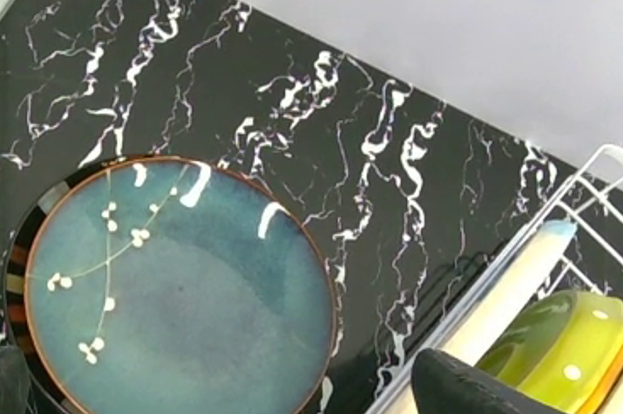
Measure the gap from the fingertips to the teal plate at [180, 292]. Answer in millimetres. 321
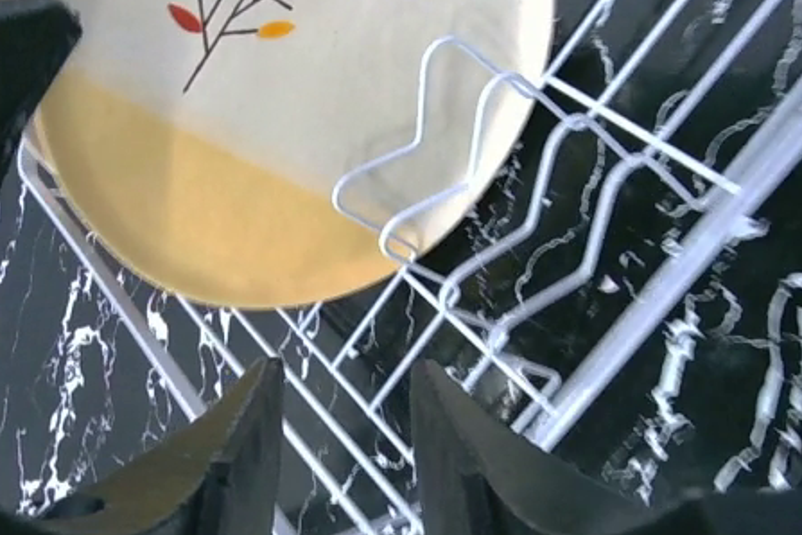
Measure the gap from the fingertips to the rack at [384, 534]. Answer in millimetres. 227
